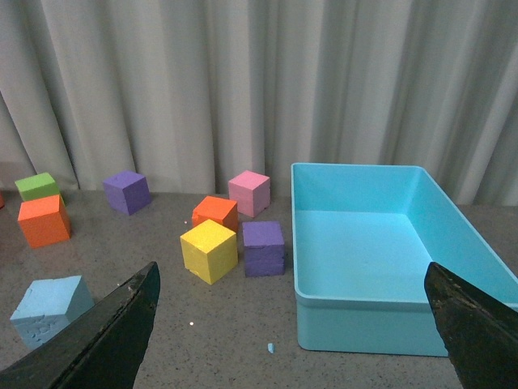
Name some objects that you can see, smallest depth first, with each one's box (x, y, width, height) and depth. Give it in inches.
1. light blue cube: [11, 276, 83, 74]; 14.3 in
2. yellow cube: [180, 220, 58, 64]; 17.4 in
3. purple cube: [242, 221, 43, 56]; 18.1 in
4. orange cube: [192, 196, 47, 37]; 20.9 in
5. orange cube: [18, 194, 52, 54]; 21.2 in
6. blue plastic bin: [291, 163, 227, 193]; 22.1 in
7. pink cube: [228, 170, 42, 47]; 23.8 in
8. gray curtain: [0, 0, 518, 205]; 23.9 in
9. purple cube: [103, 171, 48, 44]; 24.5 in
10. green cube: [15, 173, 45, 28]; 24.6 in

